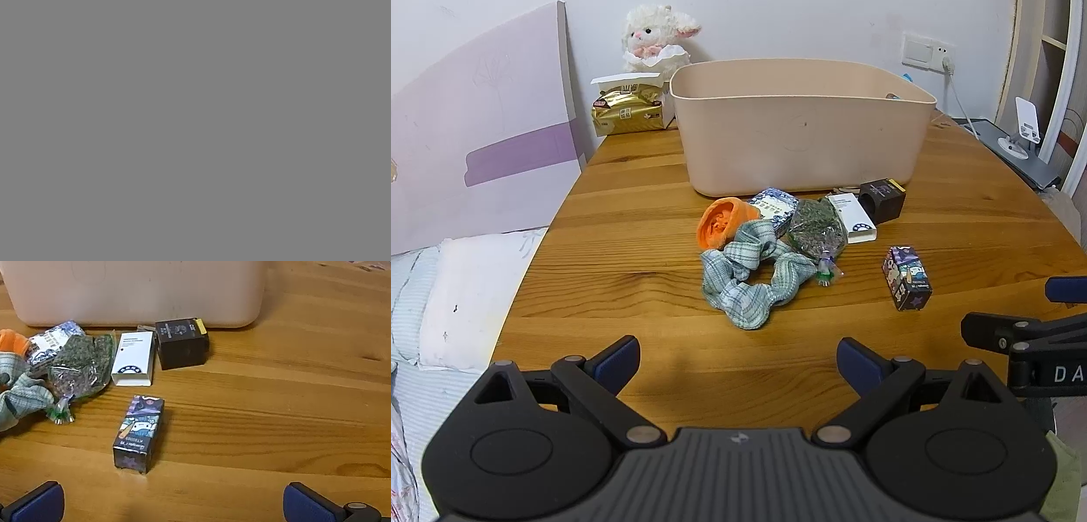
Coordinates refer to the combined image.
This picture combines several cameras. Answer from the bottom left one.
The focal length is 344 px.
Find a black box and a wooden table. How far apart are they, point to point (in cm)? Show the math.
Black box: pixel (182, 343), depth ≈ 29.4 cm
Wooden table: pixel (341, 377), depth ≈ 30.5 cm
Difference in the image plane ≈ 15.6 cm
Depth difference = 30.5 - 29.4 = 1.1 cm
Distance = √(difference in the image plane² + depth difference²) = √(15.6² + 1.1²) = 15.6 cm
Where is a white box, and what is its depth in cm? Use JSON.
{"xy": [133, 358], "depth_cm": 30.0}
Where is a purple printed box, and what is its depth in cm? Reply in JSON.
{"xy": [139, 434], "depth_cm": 23.2}
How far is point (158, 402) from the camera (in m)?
0.252
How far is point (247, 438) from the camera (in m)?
0.258
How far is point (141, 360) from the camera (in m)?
0.298
